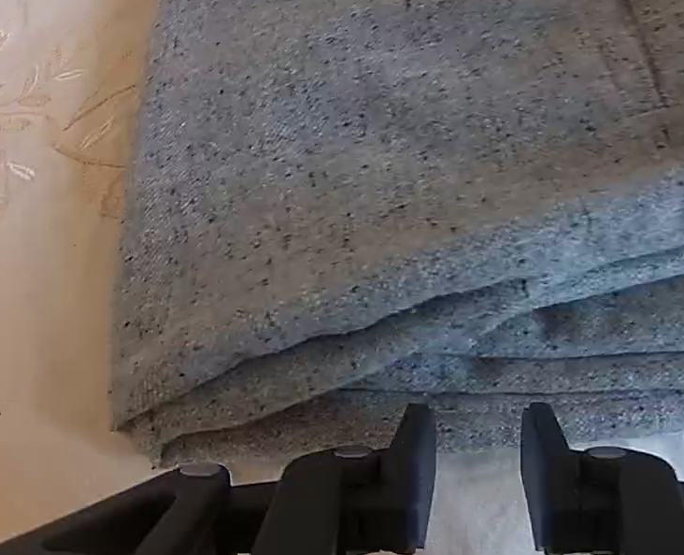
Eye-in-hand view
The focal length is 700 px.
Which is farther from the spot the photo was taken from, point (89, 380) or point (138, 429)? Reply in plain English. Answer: Point (89, 380) lies farther out.
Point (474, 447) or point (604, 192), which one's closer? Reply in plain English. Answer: That would be point (604, 192).
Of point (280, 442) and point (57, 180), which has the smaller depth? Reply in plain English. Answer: Looks like point (280, 442).
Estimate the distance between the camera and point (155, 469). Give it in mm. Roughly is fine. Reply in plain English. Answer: Close to 184 mm.
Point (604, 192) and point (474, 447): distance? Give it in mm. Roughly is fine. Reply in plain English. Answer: Best guess: 73 mm.
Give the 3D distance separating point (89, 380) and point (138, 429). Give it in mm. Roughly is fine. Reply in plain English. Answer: Around 42 mm.
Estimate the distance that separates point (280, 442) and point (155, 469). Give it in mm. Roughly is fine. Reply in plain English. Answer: I'd say 38 mm.
